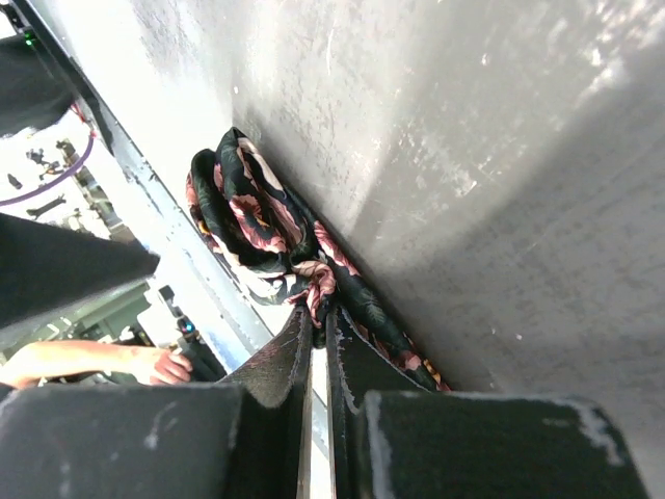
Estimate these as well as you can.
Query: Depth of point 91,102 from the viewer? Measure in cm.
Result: ~36.0 centimetres
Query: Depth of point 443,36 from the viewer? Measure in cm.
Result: ~6.2 centimetres
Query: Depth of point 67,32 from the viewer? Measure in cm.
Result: ~31.0 centimetres
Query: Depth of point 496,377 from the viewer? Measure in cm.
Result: ~9.8 centimetres
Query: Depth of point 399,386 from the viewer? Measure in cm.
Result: ~7.6 centimetres
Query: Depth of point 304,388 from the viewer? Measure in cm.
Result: ~7.4 centimetres
